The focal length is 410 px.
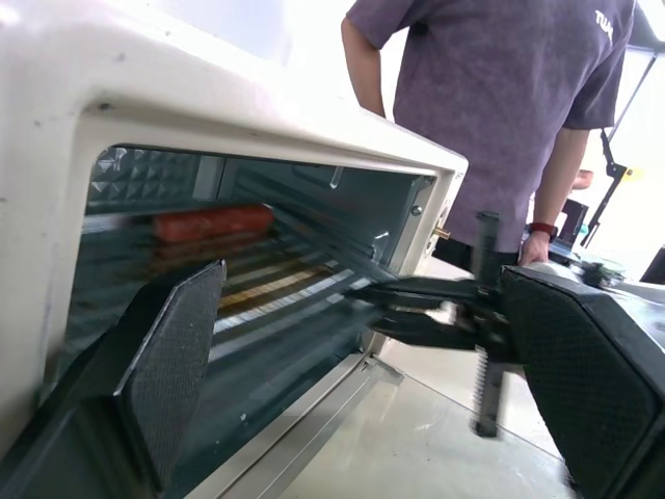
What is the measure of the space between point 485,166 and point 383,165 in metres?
0.735

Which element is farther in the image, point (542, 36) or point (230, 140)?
point (542, 36)

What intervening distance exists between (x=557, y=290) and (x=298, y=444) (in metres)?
0.218

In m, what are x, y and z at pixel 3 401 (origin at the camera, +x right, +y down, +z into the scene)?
(-0.054, 0.025, 0.066)

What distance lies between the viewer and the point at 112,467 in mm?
61

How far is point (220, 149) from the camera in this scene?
0.107m

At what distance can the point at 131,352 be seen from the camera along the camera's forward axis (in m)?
0.063

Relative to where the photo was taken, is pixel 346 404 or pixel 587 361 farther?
pixel 346 404

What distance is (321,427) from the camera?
10.91 inches

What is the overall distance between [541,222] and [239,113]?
38.75 inches

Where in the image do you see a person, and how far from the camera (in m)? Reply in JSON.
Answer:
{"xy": [499, 94], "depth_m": 0.801}

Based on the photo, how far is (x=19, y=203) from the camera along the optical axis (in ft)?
0.211

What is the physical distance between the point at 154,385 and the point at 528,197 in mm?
972

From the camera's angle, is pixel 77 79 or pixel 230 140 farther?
pixel 230 140

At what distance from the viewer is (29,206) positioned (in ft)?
0.216

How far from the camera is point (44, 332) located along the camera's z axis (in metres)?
0.071

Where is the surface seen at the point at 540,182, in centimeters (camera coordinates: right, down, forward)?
(48.1, -15.9, 94.0)

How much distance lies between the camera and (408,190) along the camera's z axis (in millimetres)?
311
